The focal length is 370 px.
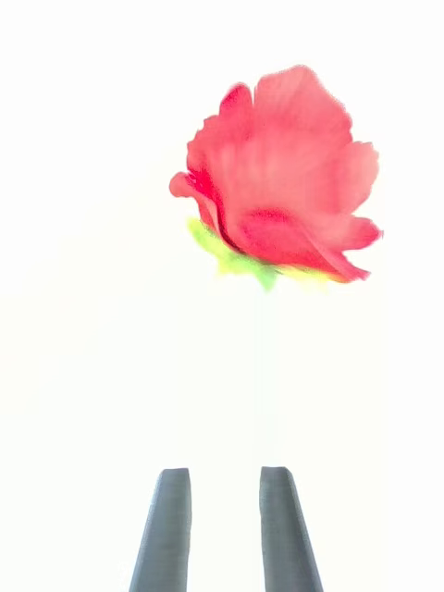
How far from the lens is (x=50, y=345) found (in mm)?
176

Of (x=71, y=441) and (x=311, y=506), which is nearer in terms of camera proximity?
(x=71, y=441)

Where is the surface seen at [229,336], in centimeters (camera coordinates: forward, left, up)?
(19.2, -0.7, -2.1)

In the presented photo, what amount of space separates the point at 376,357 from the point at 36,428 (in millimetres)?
186

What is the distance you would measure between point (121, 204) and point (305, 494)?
19.0cm

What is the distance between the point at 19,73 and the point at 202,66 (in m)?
0.08

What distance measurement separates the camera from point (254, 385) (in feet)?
0.65

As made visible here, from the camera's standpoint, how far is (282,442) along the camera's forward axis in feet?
0.67

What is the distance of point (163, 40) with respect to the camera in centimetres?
16.8

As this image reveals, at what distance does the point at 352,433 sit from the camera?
212 mm

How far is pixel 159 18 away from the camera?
15.9cm

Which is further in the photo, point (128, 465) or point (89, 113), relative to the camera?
point (128, 465)

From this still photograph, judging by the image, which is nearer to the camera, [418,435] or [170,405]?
[170,405]

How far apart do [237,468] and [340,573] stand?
0.335 ft

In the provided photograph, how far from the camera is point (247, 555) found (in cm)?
20.9

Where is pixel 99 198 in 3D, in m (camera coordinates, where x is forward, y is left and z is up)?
(0.172, 0.056, 0.047)

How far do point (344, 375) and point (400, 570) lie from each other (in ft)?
0.43

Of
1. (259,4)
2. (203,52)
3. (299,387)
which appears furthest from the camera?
(299,387)

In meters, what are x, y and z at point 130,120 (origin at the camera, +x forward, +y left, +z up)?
(0.170, 0.041, 0.083)

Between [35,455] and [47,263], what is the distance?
3.79 inches

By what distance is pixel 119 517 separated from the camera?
0.631 feet

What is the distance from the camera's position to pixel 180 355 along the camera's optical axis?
0.19 metres

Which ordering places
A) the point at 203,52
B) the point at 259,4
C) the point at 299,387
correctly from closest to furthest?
1. the point at 259,4
2. the point at 203,52
3. the point at 299,387
